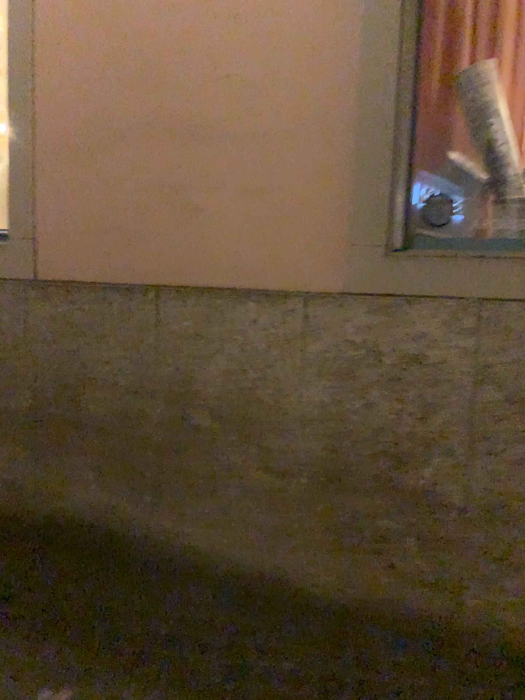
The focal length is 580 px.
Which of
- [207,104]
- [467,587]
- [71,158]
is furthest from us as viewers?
[71,158]

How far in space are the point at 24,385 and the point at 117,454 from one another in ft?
1.74

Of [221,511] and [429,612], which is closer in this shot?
[429,612]

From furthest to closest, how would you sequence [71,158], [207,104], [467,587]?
1. [71,158]
2. [207,104]
3. [467,587]

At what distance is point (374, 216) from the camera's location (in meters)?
2.15

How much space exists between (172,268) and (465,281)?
3.71 ft

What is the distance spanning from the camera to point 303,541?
2.28 metres

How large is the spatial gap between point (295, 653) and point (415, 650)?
0.44 m

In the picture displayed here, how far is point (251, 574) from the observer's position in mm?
2340

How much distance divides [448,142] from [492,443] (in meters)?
1.14

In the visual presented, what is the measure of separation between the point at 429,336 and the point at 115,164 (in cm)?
144

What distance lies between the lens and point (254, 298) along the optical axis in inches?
89.4

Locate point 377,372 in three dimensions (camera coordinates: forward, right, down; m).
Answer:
(2.15, 0.43, 0.11)

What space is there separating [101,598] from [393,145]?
2030 mm

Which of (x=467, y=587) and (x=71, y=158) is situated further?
(x=71, y=158)

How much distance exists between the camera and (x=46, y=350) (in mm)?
2533

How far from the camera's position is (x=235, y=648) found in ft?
6.63

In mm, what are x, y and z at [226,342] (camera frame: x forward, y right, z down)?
(2305, -136, -2)

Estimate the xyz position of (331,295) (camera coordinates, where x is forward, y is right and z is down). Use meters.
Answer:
(2.20, 0.26, -0.18)

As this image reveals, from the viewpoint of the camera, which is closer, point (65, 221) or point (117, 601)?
point (117, 601)

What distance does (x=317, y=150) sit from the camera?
2.17m

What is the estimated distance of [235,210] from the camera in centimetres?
228

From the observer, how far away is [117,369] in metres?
2.44
